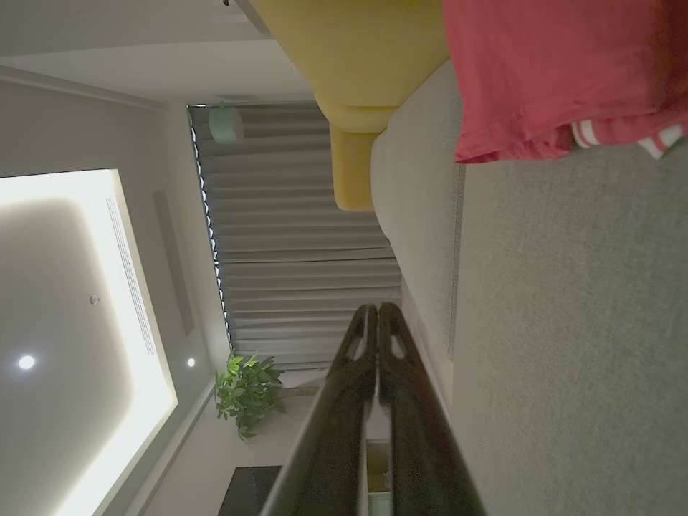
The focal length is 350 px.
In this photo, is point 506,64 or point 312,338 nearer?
point 506,64

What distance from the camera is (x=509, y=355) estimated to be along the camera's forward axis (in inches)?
9.33

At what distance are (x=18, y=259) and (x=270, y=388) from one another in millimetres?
2210

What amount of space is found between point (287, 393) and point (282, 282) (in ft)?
3.940

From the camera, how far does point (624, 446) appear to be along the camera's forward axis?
133 millimetres

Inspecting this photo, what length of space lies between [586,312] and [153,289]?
3676mm

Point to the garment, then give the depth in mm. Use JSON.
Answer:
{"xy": [575, 72], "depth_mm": 125}

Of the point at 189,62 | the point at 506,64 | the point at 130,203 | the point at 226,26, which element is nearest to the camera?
the point at 506,64

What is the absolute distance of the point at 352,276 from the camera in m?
3.939

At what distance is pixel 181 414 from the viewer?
11.667ft

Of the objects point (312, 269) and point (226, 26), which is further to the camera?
point (312, 269)

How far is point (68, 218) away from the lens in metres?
2.573

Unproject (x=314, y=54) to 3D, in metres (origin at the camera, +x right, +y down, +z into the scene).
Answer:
(-0.056, -0.405, 0.741)

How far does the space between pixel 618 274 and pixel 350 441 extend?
0.143 meters

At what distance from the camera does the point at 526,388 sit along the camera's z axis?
0.214 meters

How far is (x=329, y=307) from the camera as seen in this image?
4.056 meters

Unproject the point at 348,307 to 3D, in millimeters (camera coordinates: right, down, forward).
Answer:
(55, 560, 4003)

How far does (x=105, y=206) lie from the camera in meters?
2.896
